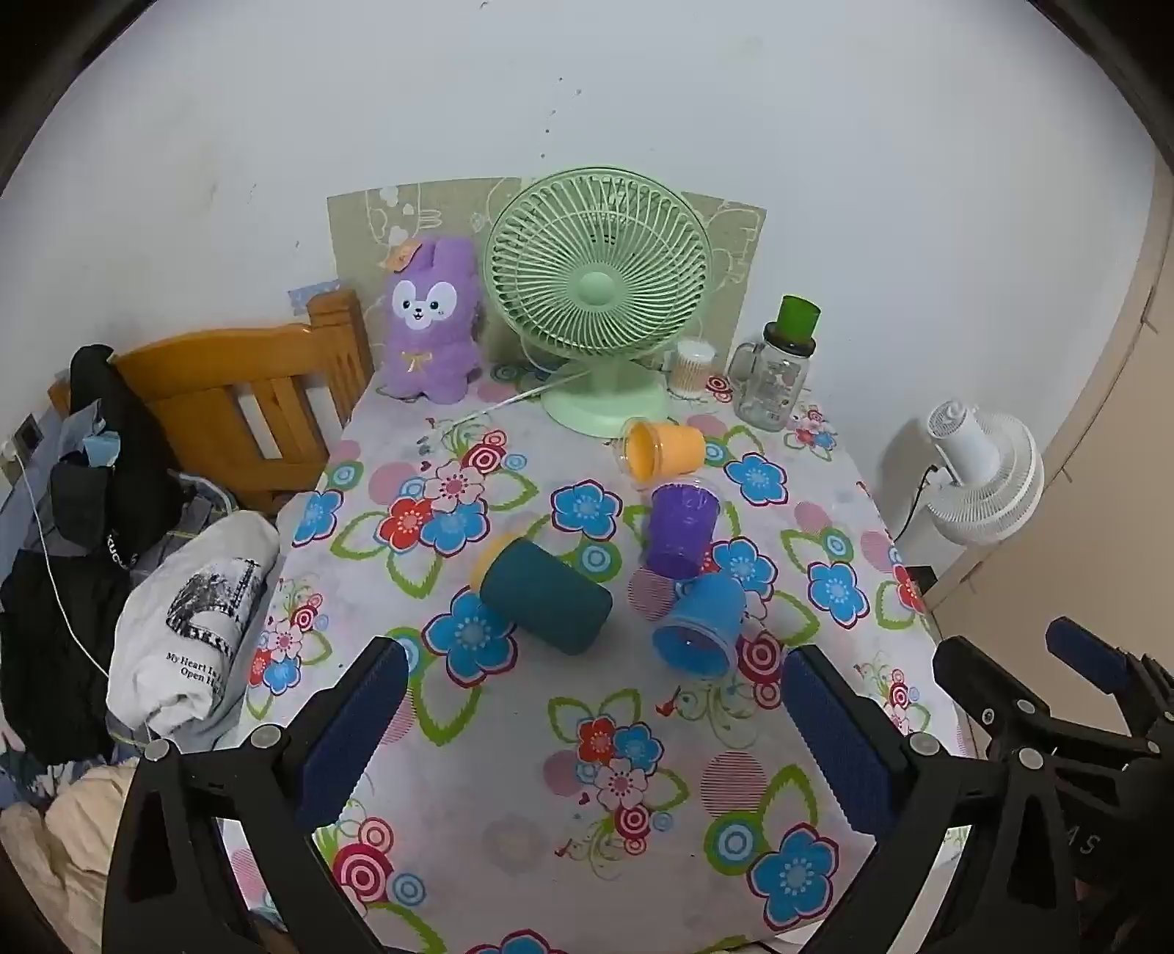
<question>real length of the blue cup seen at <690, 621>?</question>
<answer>0.09 m</answer>
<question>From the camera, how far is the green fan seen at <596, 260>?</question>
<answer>0.35 m</answer>
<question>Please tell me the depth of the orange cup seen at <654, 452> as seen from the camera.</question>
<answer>0.48 m</answer>
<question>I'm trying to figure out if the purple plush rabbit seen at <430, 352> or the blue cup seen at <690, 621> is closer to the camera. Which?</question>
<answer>the blue cup</answer>
